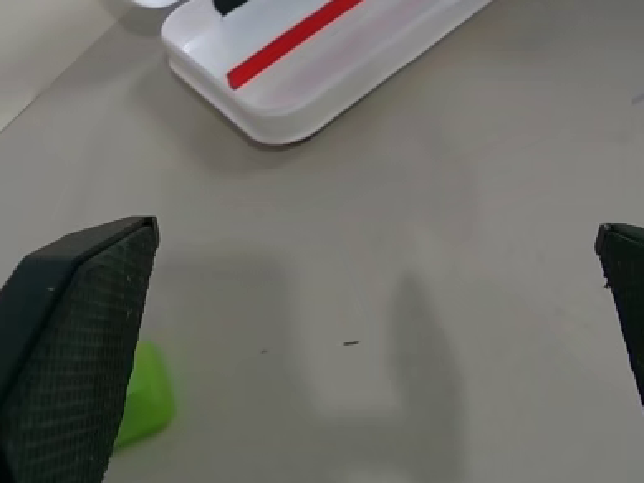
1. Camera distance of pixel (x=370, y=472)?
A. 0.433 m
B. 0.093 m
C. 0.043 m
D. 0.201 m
D. 0.201 m
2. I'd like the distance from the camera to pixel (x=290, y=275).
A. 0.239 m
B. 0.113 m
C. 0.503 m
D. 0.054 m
A. 0.239 m
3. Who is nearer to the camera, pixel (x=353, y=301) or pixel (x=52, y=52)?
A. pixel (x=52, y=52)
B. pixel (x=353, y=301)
B. pixel (x=353, y=301)
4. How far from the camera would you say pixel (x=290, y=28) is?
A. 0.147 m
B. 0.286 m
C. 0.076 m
B. 0.286 m
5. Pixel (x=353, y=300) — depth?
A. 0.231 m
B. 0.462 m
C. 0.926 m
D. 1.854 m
A. 0.231 m
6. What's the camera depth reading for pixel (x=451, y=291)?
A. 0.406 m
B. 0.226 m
B. 0.226 m
